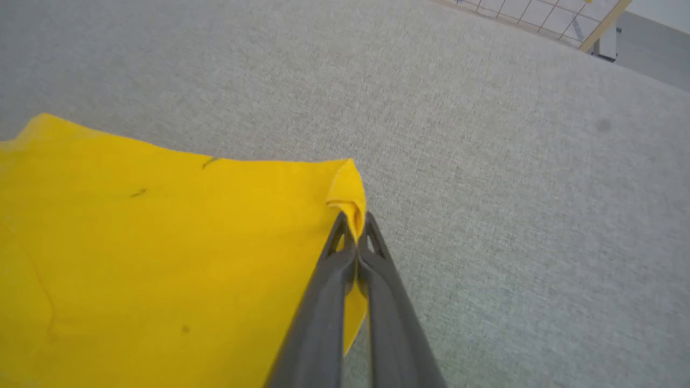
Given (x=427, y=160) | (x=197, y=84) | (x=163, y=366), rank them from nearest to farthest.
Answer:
1. (x=163, y=366)
2. (x=427, y=160)
3. (x=197, y=84)

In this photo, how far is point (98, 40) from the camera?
0.18 m

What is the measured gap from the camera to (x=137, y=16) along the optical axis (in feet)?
0.63

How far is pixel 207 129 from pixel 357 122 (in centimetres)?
8.6

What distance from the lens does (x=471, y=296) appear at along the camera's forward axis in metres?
0.12

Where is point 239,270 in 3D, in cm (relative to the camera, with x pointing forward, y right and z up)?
(11.7, -4.6, -3.5)

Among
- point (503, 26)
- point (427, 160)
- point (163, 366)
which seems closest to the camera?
point (163, 366)

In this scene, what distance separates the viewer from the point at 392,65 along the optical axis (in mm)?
170

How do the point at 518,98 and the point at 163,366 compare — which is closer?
the point at 163,366

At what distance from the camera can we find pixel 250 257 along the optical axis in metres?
0.12

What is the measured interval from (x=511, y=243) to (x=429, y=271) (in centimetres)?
4.2

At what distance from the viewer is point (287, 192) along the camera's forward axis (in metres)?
0.13

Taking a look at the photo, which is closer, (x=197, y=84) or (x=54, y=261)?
(x=54, y=261)

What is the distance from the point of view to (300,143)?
14.6 centimetres

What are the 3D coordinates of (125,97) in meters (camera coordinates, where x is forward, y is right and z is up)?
(0.162, -0.136, 0.059)

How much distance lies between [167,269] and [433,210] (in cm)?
12.5

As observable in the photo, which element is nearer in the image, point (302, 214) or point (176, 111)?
point (302, 214)

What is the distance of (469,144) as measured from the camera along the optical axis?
0.477 ft

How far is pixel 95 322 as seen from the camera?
108 millimetres

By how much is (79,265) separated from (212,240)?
6.1 cm

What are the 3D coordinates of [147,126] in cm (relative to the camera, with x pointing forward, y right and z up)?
(15.3, -11.5, 3.8)

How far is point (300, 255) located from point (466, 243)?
0.08 m

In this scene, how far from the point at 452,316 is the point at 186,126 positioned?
0.17m
